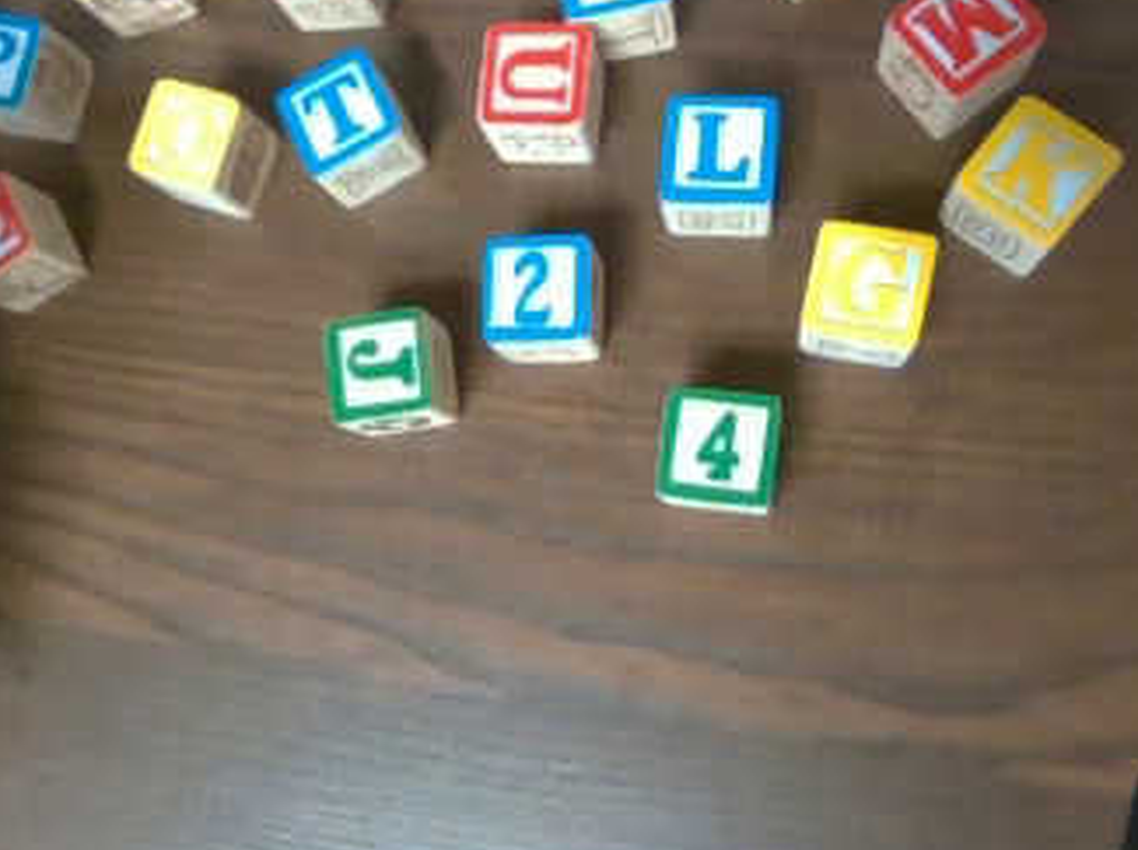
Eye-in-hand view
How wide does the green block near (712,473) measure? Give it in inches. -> Roughly 1.1 inches
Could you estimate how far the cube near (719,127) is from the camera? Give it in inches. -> Roughly 12.1 inches
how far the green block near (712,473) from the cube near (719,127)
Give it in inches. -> Roughly 3.7 inches
